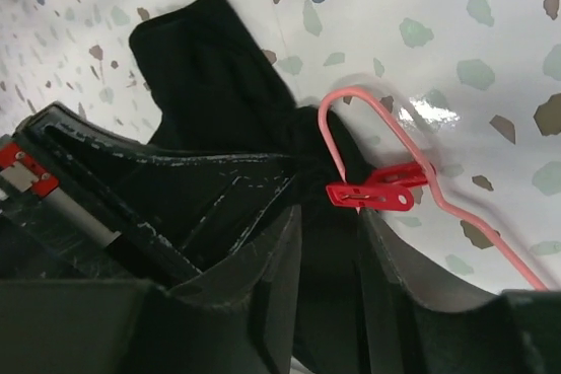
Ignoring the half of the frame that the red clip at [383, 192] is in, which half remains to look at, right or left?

left

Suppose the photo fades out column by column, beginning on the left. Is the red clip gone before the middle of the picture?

no

